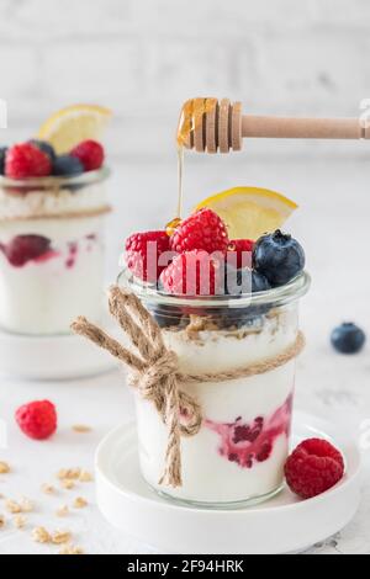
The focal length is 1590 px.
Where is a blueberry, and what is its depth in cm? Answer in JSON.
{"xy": [278, 258], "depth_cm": 66.2}
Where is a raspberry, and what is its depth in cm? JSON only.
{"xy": [313, 468], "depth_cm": 69.2}
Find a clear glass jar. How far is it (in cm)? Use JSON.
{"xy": [228, 404], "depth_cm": 67.7}
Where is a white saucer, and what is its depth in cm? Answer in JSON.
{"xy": [223, 524], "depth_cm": 66.4}
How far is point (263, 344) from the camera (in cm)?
67.7
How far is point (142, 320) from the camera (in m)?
0.664
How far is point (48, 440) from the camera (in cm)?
81.2
